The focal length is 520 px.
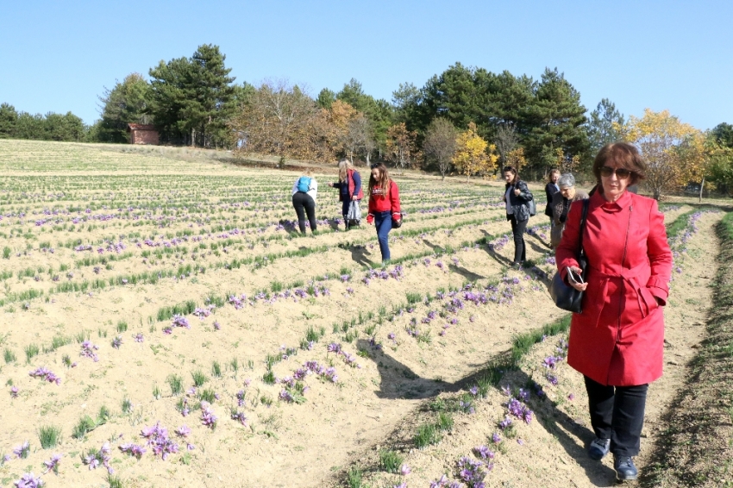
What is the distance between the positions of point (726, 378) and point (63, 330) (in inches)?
312

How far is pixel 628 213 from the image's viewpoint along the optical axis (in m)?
3.56

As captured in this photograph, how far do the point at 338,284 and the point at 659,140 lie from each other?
46.8m

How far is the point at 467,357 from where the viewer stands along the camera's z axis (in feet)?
22.6

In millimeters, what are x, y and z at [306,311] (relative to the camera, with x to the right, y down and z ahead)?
(-910, 1028, 7926)

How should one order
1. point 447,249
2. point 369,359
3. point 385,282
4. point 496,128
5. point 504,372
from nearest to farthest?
1. point 504,372
2. point 369,359
3. point 385,282
4. point 447,249
5. point 496,128

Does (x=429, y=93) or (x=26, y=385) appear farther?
(x=429, y=93)

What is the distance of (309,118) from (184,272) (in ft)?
142

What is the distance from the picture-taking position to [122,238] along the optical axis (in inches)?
492

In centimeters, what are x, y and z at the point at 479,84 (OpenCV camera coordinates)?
(1478, -2090, 6856)

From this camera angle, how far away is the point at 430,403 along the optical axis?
4.85 m

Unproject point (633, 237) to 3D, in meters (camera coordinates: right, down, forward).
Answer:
(1.80, -0.04, 3.52)

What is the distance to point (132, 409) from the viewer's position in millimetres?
4609

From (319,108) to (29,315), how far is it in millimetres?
55399

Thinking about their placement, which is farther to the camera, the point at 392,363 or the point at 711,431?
the point at 392,363

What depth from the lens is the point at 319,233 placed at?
13453 mm

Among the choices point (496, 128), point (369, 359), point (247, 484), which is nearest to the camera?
point (247, 484)

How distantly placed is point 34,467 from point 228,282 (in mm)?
5644

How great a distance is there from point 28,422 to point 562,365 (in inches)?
206

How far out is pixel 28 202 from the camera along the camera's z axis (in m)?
18.1

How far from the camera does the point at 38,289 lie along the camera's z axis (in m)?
8.74

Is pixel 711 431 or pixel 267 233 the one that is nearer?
pixel 711 431

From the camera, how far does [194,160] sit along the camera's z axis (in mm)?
55156
